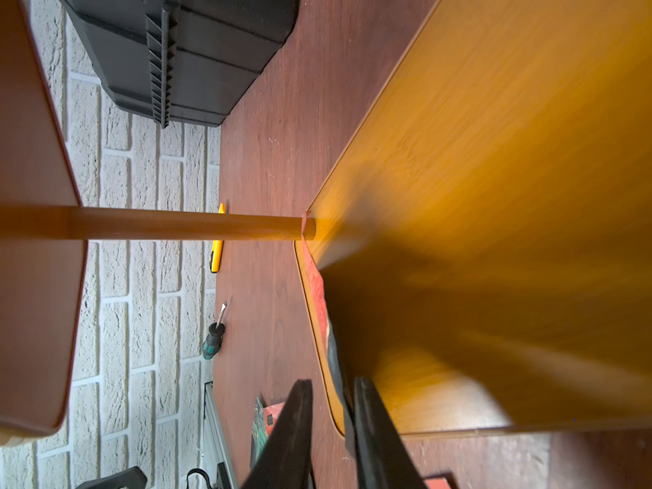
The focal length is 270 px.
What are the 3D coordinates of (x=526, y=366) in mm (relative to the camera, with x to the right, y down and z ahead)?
(59, 33, 79)

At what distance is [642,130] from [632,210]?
0.017 meters

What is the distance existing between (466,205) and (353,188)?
2.86 inches

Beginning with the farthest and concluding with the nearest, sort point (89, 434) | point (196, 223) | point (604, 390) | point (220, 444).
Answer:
point (89, 434)
point (220, 444)
point (196, 223)
point (604, 390)

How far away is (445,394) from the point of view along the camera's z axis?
0.104m

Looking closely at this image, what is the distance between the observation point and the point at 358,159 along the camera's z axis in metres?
0.150

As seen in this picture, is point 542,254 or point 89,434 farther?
point 89,434

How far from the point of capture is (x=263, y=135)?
31.7cm

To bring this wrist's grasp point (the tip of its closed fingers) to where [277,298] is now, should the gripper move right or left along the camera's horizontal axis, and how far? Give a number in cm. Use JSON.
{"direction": "left", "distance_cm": 5.2}

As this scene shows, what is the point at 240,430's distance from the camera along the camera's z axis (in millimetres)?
398

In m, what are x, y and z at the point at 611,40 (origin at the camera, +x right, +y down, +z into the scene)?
(0.068, -0.045, 0.062)

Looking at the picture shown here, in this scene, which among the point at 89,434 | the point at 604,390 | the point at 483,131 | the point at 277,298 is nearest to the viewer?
the point at 604,390

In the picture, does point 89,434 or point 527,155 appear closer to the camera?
point 527,155

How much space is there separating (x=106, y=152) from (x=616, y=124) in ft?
2.316

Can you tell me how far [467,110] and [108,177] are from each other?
2.184 feet

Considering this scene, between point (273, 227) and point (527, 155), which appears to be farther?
point (273, 227)

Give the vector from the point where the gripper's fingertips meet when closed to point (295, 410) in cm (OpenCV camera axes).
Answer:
(-1.2, -0.6, -1.8)

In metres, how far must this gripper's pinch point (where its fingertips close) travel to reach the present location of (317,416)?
0.129

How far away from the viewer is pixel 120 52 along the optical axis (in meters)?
0.295

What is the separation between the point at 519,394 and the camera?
0.265ft

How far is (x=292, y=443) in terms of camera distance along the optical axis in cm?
6.7

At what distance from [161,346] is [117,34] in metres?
0.567

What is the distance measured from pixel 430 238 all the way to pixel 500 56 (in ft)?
0.195

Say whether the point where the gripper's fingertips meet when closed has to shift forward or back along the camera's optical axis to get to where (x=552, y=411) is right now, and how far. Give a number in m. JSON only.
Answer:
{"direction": "back", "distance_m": 0.022}

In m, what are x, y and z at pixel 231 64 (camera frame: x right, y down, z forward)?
(-0.104, -0.186, 0.306)

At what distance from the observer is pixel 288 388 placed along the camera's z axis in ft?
0.829

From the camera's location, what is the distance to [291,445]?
0.218 ft
